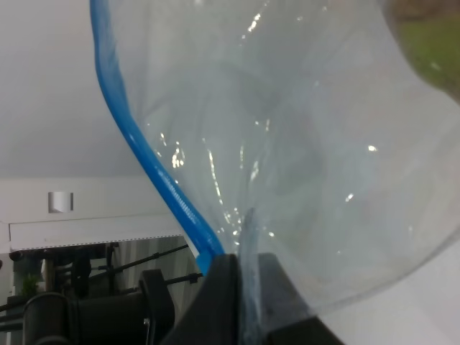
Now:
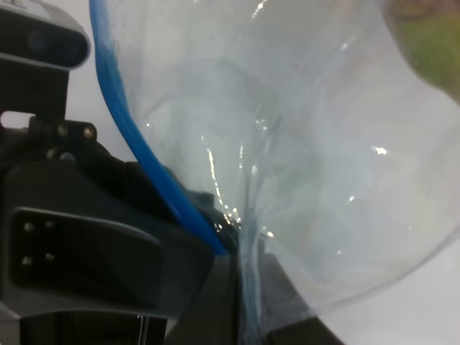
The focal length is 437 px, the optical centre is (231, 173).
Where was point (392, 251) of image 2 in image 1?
[395, 252]
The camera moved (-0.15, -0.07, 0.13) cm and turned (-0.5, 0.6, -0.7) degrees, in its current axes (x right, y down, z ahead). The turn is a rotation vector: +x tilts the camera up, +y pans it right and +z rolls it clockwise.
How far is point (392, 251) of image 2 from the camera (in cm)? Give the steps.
Same point in image 1: (395, 252)
Lens distortion: small
Without the rotation = (395, 252) rotated by (0.5, -0.6, 0.7) degrees = (389, 250)
Shift in x = 389 - 392 = -3 px, too small to triangulate
Estimated depth ≈ 24.9 cm
